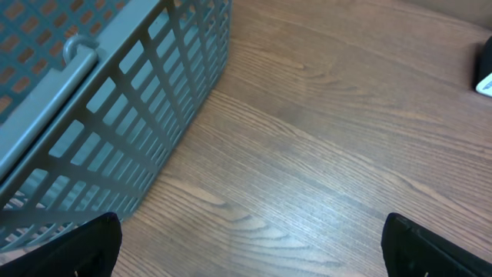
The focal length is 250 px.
**Question:** how far do I still have to push forward to be even with the basket seen at (91,131)
(1) 9cm
(2) 19cm
(3) 13cm
**Answer:** 1

**Question:** what sideways move puts the gripper in line with the basket seen at (91,131)?
(1) right 11cm
(2) left 11cm
**Answer:** 2

